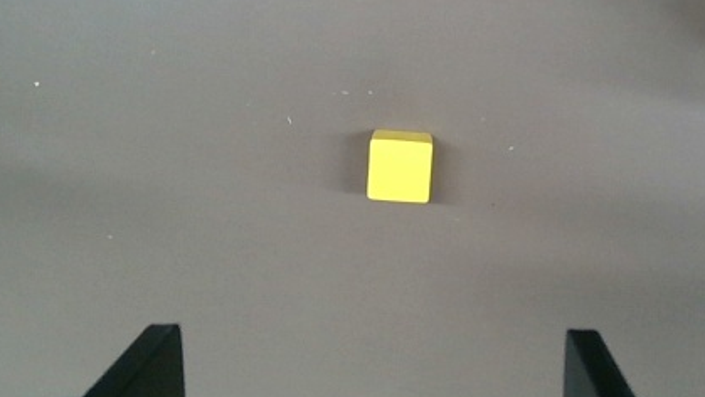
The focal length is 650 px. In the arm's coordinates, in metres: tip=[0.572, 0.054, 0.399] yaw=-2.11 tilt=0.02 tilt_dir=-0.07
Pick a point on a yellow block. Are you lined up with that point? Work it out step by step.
Yellow block: pixel (402, 155)
Where the gripper would land: (408, 137)
Offset right in the image ≈ -0.005 m
Offset up in the image ≈ -0.013 m
Image right, in the arm's axes = (cos(yaw), sin(yaw)) = (cos(-2.11), sin(-2.11)) = (-0.513, -0.858)
Image up, in the arm's axes = (-sin(yaw), cos(yaw)) = (0.858, -0.513)
Move = offset right × image right + offset up × image up = -0.005 × (-0.513, -0.858) + (-0.013) × (0.858, -0.513) = (-0.009, 0.011) m
Target = tip + move = (0.572, 0.054) + (-0.009, 0.011) = (0.563, 0.065) m
Distance to move = √((-0.009)² + 0.011²) = 0.014 m
Lined up (within 0.02 m)? 0.014 < 0.02, so yes
